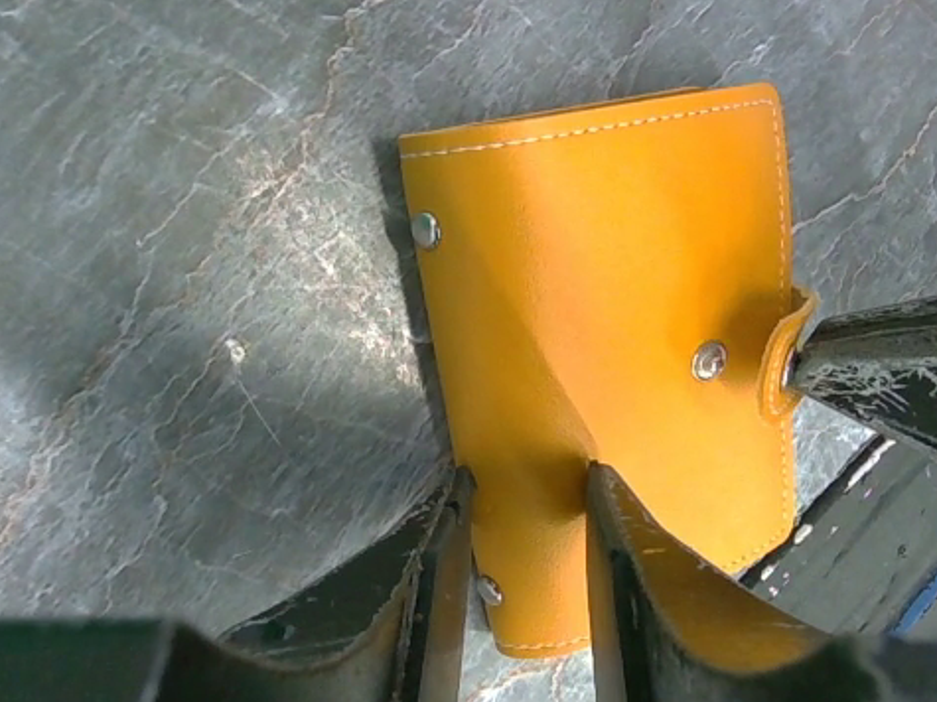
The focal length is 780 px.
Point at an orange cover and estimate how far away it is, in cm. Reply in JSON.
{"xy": [618, 233], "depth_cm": 14.0}
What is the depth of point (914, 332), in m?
0.140
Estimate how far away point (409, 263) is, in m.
0.142
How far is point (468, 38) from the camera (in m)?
0.140
